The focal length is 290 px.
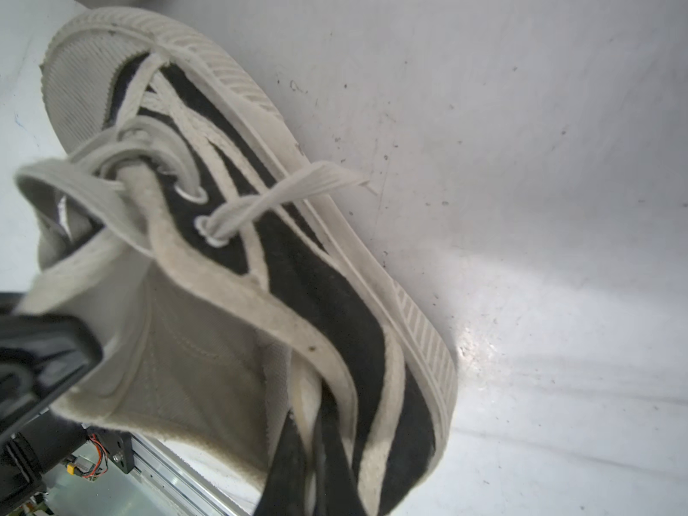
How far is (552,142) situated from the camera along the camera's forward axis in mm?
110

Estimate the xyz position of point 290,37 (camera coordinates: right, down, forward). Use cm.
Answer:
(-2.5, -9.3, 12.9)

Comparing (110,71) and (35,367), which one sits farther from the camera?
(110,71)

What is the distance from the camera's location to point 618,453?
13.1cm

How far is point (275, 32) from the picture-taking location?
130mm

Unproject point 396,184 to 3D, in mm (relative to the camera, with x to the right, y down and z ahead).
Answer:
(22, -30, 131)

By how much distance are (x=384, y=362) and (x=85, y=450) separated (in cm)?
50.2

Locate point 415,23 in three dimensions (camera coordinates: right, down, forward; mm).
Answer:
(26, -82, 113)

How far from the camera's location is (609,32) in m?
0.098

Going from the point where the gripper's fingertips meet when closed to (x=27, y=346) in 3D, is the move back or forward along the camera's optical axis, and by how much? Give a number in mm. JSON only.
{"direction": "back", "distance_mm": 37}

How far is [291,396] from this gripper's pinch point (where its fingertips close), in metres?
0.019

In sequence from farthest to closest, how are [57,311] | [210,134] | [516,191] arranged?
[516,191]
[210,134]
[57,311]

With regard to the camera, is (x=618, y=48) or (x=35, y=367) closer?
(x=35, y=367)

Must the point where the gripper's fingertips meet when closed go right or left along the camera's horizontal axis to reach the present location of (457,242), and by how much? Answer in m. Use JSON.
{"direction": "right", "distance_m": 0.058}

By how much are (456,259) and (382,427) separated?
0.238ft

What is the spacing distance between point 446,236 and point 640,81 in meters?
0.069

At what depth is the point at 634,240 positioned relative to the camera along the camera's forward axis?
0.111 meters

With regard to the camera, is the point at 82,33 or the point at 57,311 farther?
the point at 82,33

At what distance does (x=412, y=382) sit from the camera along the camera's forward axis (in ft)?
0.377

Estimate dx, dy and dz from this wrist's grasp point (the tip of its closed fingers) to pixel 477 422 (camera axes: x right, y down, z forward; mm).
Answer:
(75, 25, 56)

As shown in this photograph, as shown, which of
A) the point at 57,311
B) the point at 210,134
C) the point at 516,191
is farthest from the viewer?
the point at 516,191

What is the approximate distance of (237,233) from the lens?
0.077 meters

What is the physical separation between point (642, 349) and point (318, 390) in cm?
12.0

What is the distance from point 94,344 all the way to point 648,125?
0.565 feet

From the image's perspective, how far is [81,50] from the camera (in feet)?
0.334

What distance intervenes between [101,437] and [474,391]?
45.0 cm

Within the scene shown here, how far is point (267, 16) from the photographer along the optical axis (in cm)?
12.9
